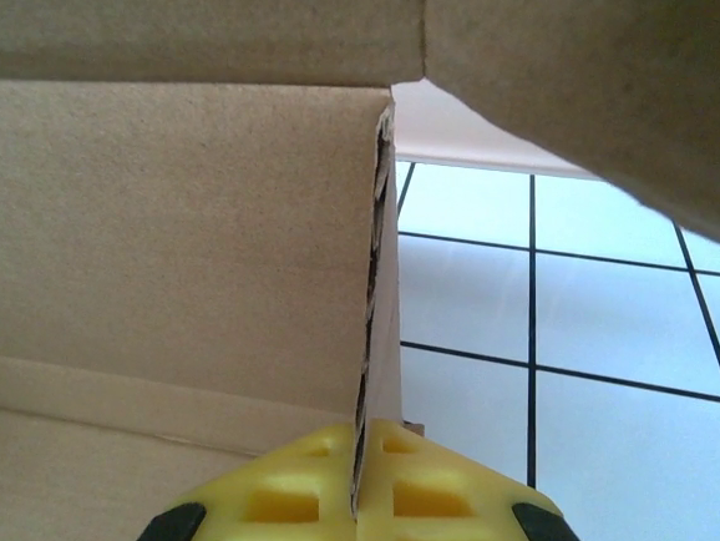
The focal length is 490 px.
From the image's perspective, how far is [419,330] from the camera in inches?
11.70

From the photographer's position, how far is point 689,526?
0.213m

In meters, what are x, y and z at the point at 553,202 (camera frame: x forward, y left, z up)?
(0.385, -0.150, 0.053)

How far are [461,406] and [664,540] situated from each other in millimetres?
100

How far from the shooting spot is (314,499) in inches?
2.68

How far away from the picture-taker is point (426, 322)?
302 mm

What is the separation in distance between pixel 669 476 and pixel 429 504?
21.5cm

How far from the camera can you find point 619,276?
0.325 metres

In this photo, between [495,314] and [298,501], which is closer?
[298,501]

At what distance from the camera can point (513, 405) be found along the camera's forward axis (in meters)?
0.258

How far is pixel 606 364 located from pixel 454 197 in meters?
0.173

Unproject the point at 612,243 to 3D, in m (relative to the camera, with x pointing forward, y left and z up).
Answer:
(0.347, -0.176, 0.019)

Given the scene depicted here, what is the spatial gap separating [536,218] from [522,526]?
340mm

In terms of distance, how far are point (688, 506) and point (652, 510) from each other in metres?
0.016

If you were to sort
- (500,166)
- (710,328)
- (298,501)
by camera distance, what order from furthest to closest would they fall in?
(500,166), (710,328), (298,501)

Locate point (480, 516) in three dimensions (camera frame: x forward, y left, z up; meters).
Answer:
(0.061, -0.015, -0.030)

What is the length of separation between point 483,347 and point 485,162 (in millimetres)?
203

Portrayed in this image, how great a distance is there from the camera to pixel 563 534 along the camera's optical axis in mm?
58

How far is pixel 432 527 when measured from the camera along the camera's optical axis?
5.8cm

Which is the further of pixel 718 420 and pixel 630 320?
pixel 630 320

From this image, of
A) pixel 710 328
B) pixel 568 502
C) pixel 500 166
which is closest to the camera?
pixel 568 502

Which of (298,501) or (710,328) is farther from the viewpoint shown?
(710,328)

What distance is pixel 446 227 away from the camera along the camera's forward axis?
14.43 inches
